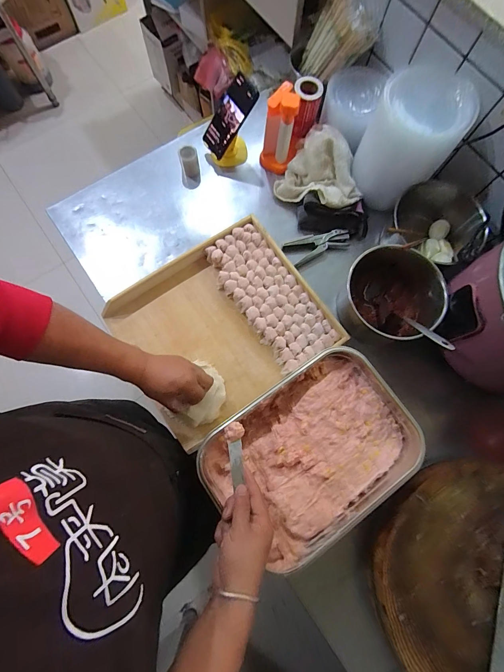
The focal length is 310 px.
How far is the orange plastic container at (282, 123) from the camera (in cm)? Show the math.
Opposite edges: (288, 81), (275, 174)
True size ~ 21.5 cm
Apparent size = sqrt((288 - 275)**2 + (174 - 81)**2) = 94 px
Distance from the camera = focal length * true size / apparent size = 310 * 21.5 / 94 = 70.9 cm
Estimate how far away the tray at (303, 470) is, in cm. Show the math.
Opposite edges: (218, 507), (383, 379)
True size ~ 37.6 cm
Apparent size = sqrt((383 - 218)**2 + (507 - 379)**2) = 209 px
Distance from the camera = focal length * true size / apparent size = 310 * 37.6 / 209 = 55.8 cm
